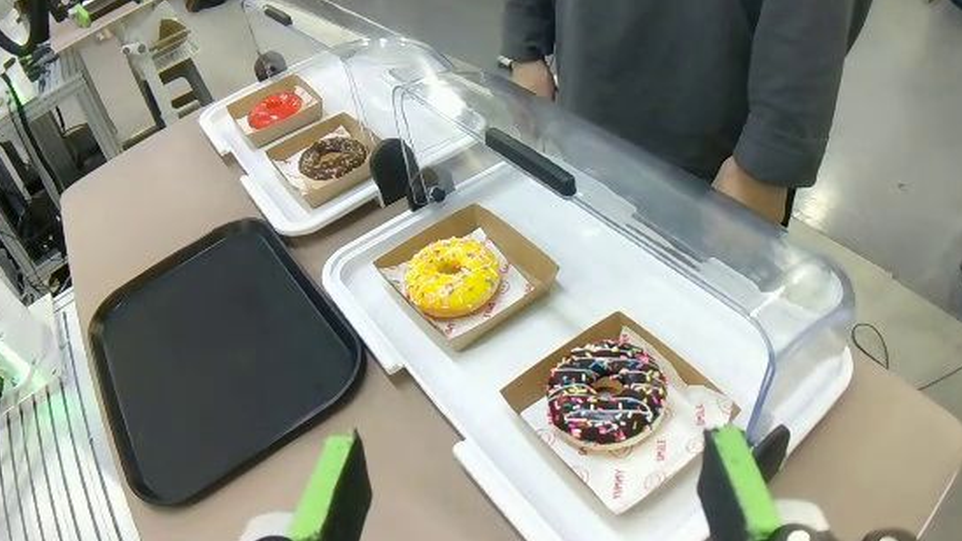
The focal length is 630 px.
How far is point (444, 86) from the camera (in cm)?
55.5
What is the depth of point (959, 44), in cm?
249.8
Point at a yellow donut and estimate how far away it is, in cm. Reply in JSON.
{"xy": [456, 272], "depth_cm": 60.2}
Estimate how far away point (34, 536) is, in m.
0.585
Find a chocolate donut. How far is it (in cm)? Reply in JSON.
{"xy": [607, 393], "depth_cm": 46.8}
